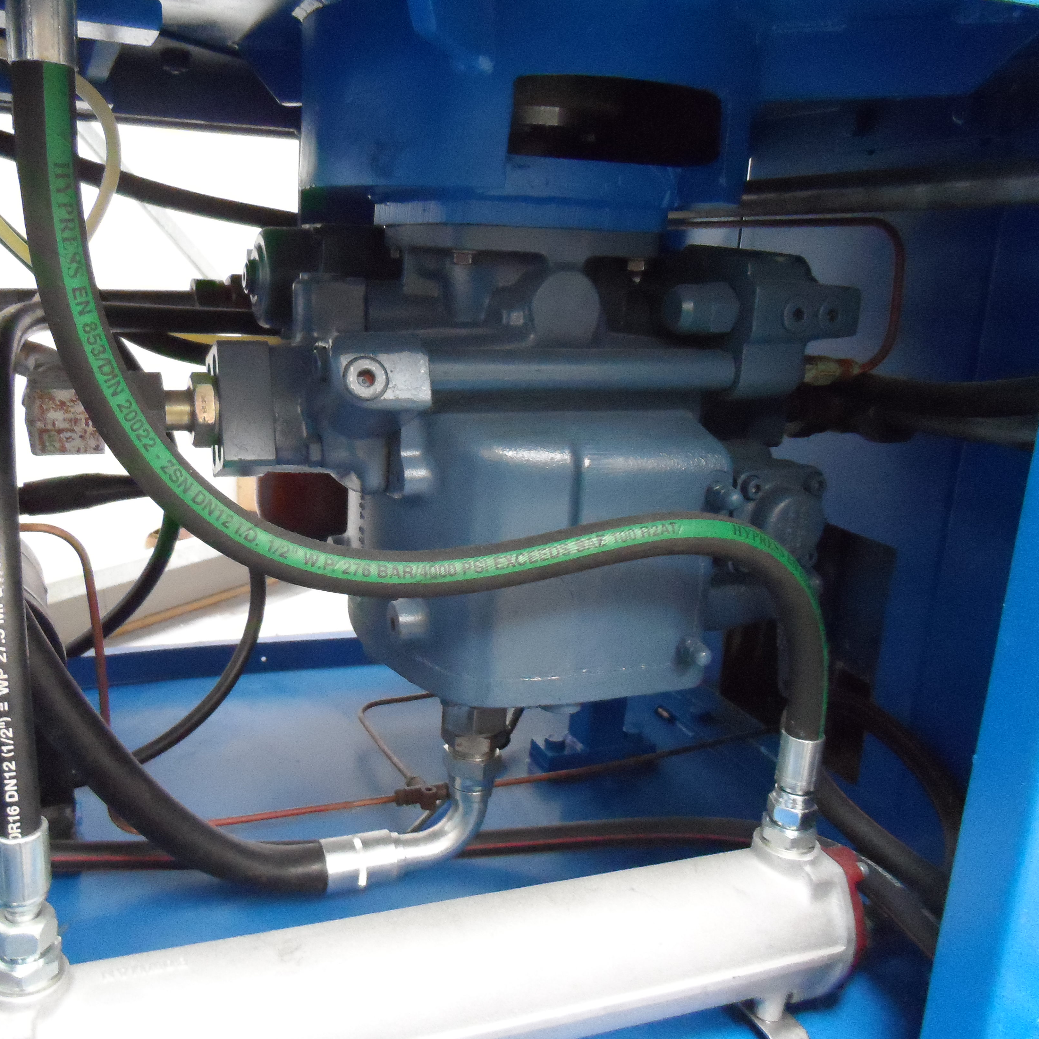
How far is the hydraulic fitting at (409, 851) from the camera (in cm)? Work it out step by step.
Edge pixels: (509, 708), (342, 891)
Real size ~ 17.3 cm
Apparent size = sqrt((509 - 342)**2 + (891 - 708)**2) = 248 px
Focal length ~ 960 px
Distance = focal length * real size / apparent size = 960 * 17.3 / 248 = 67.0 cm
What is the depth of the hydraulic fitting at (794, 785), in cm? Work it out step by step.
Edge pixels: (808, 740), (784, 853)
Real size ~ 6.9 cm
Apparent size = sqrt((808 - 784)**2 + (853 - 740)**2) = 116 px
Distance = focal length * real size / apparent size = 960 * 6.9 / 116 = 57.1 cm
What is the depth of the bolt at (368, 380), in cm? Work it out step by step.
Edge pixels: (344, 378), (388, 378)
Real size ~ 2.8 cm
Apparent size = 388 - 344 = 44 px
Distance = focal length * real size / apparent size = 960 * 2.8 / 44 = 61.1 cm
